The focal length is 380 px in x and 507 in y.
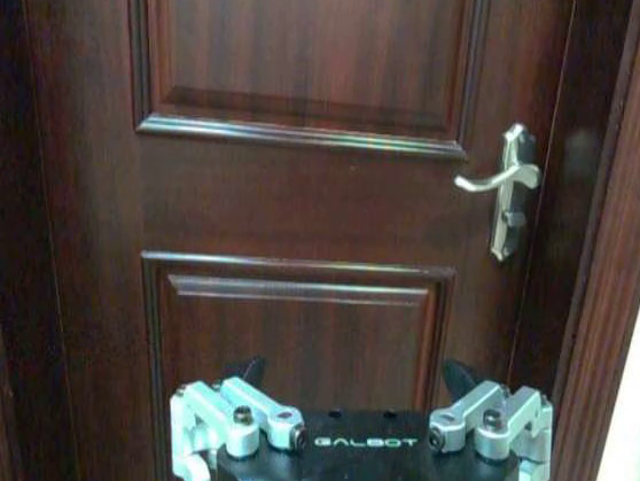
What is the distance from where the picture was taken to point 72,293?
21.00 inches

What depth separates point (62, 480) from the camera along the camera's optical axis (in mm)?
560

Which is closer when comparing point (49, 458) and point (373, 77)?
point (373, 77)

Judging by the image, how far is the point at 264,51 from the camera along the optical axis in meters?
0.479

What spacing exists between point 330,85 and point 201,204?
8.38 inches

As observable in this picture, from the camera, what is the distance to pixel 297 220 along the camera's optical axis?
52.6 centimetres

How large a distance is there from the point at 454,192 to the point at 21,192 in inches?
21.81

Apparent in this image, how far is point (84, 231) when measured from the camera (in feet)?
1.692

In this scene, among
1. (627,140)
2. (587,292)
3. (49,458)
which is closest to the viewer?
(627,140)

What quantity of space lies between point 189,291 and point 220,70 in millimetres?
233

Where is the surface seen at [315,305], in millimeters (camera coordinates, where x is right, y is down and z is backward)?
(-6, 73, -555)

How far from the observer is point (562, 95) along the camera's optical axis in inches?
19.23

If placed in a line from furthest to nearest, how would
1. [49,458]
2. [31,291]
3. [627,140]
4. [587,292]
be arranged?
[49,458]
[31,291]
[587,292]
[627,140]

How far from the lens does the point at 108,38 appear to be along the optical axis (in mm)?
468

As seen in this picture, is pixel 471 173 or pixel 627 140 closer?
pixel 627 140

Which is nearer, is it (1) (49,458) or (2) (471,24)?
(2) (471,24)

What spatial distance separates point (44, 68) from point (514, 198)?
24.53 inches

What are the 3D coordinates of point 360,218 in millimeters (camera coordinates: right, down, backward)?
(58, -23, -529)

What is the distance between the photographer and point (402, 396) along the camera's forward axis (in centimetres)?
59.7

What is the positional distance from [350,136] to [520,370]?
14.63 inches

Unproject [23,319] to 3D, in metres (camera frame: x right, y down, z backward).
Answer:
(-0.365, 0.073, -0.472)

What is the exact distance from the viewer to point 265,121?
497 mm

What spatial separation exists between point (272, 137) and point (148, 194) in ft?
0.581
